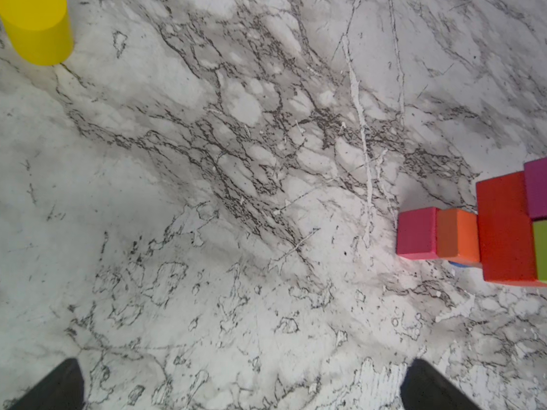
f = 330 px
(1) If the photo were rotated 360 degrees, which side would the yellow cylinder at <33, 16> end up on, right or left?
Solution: Left
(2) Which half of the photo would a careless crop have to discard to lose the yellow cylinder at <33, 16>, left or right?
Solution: Left
